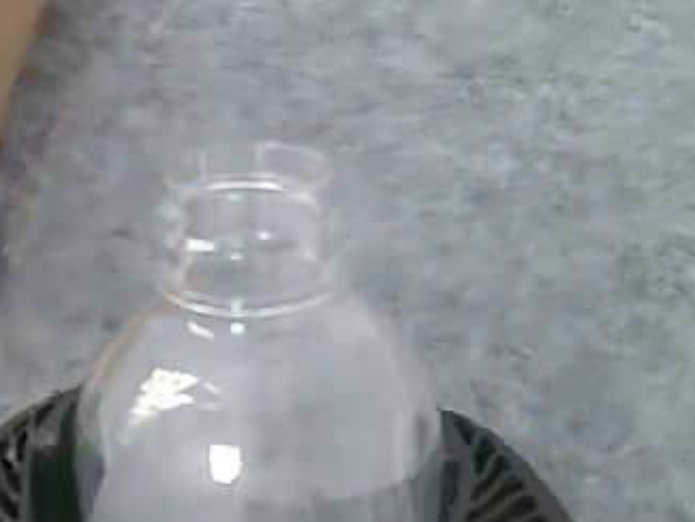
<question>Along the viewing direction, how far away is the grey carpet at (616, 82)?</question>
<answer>Looking through the camera, the grey carpet at (616, 82) is about 0.311m away.</answer>
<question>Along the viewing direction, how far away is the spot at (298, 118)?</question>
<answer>Looking through the camera, the spot at (298, 118) is about 0.284m away.</answer>
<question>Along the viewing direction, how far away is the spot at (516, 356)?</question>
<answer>Looking through the camera, the spot at (516, 356) is about 0.259m away.</answer>
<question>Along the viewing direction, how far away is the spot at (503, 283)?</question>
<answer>Looking through the camera, the spot at (503, 283) is about 0.269m away.</answer>
